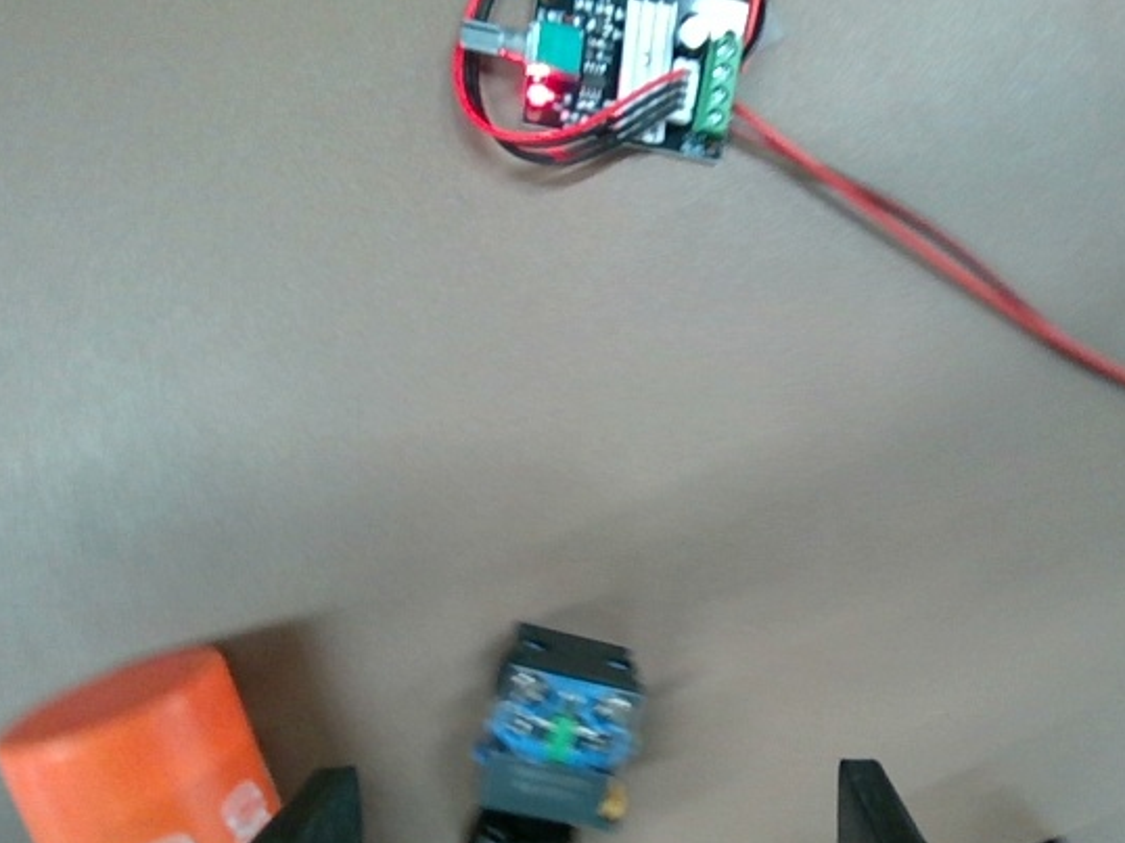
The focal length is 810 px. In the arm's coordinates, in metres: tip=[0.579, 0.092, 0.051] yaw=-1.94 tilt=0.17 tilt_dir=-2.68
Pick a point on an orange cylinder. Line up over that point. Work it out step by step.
Orange cylinder: pixel (136, 770)
Spot straight below the gripper: (594, 698)
Gap right in the image ≈ -0.102 m
Gap up in the image ≈ -0.003 m
Image right, in the arm's axes = (cos(yaw), sin(yaw)) = (cos(-1.94), sin(-1.94)) = (-0.361, -0.933)
Image up, in the arm's axes = (-sin(yaw), cos(yaw)) = (0.933, -0.361)
Move = gap right × image right + gap up × image up = -0.102 × (-0.361, -0.933) + (-0.003) × (0.933, -0.361) = (0.034, 0.096) m
Target = tip + move = (0.579, 0.092) + (0.034, 0.096) = (0.613, 0.188) m
Distance to move = √(0.034² + 0.096²) = 0.102 m
Lined up to begin with (within 0.02 m)? 0.102 ≥ 0.02, so no
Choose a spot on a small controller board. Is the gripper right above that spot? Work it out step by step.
Small controller board: pixel (607, 70)
Spot straight below the gripper: (594, 698)
Gap right in the image ≈ 0.008 m
Gap up in the image ≈ 0.148 m
Image right, in the arm's axes = (cos(yaw), sin(yaw)) = (cos(-1.94), sin(-1.94)) = (-0.361, -0.933)
Image up, in the arm's axes = (-sin(yaw), cos(yaw)) = (0.933, -0.361)
Move = gap right × image right + gap up × image up = 0.008 × (-0.361, -0.933) + 0.148 × (0.933, -0.361) = (0.135, -0.061) m
Target = tip + move = (0.579, 0.092) + (0.135, -0.061) = (0.714, 0.031) m
Distance to move = √(0.135² + (-0.061)²) = 0.148 m
Lined up (within 0.02 m)? 0.148 ≥ 0.02, so no
